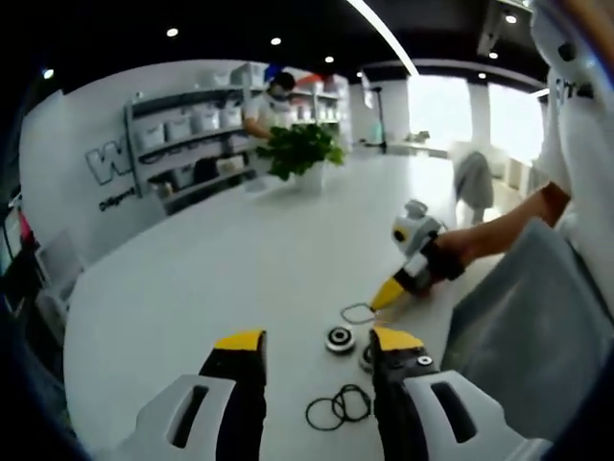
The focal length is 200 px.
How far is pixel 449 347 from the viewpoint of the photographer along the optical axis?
0.214 m

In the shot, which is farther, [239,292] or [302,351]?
[239,292]

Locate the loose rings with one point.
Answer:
(338, 406)

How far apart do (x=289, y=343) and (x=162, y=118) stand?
2.808 metres

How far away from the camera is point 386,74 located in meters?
3.834

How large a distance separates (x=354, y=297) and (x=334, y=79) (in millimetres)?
4798

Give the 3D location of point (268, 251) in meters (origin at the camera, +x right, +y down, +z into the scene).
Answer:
(-0.110, 0.038, 0.486)

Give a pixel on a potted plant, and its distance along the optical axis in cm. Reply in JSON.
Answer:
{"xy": [299, 148], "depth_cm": 74.8}

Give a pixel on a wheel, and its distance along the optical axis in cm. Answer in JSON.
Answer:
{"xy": [341, 338], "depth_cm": 23.8}

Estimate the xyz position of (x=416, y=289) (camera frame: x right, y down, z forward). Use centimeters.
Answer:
(15.0, 7.9, 26.2)

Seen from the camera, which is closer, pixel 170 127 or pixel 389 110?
pixel 170 127

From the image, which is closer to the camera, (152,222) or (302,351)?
(302,351)

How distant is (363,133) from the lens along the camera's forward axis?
15.265ft

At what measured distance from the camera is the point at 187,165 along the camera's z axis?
73.27 inches

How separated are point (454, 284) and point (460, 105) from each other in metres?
5.313

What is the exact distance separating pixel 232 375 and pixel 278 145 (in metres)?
0.831

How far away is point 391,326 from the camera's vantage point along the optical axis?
0.260 meters

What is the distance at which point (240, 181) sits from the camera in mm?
2778

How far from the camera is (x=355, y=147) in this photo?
209.0 cm

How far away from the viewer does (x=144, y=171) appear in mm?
1720
